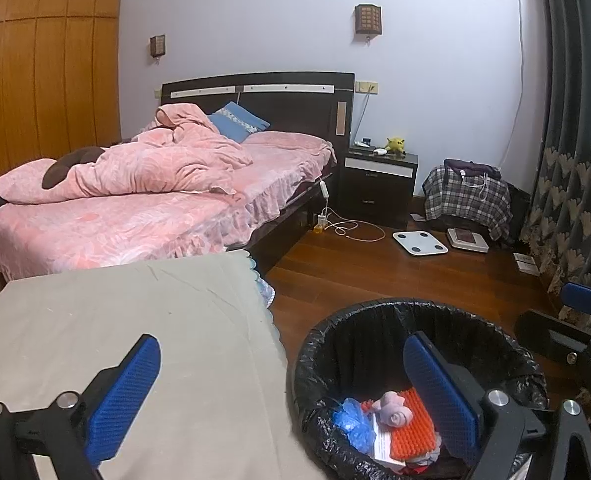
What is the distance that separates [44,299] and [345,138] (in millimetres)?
2139

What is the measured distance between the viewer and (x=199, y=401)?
30.4 centimetres

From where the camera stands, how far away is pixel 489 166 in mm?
1801

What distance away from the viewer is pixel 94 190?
106.4 cm

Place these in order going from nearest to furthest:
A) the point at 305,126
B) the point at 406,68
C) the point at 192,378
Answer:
the point at 192,378 → the point at 406,68 → the point at 305,126

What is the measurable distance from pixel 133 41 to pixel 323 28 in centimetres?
226.5

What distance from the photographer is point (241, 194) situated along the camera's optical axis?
3.898 ft

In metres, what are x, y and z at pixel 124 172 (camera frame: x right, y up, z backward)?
(-0.688, 0.280, -1.071)

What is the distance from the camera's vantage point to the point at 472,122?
181.1 cm

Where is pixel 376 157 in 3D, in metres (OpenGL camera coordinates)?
(0.523, 0.531, -1.860)

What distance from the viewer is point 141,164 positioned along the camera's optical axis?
107.3 centimetres

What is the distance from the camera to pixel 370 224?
6.608ft

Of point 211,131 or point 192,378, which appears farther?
point 211,131

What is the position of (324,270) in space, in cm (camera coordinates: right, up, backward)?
(14.5, -15.4, -150.4)

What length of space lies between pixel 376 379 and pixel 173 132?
5.303ft

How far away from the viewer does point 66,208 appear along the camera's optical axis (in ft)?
3.160

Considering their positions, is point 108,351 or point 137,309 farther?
point 137,309

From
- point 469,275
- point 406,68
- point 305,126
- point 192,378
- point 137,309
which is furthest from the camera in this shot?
point 305,126

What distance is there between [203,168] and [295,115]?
4.364 ft

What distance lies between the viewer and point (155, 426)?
0.262 m

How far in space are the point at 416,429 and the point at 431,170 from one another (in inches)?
81.76

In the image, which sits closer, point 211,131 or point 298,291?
point 298,291

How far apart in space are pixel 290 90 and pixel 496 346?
2295 mm
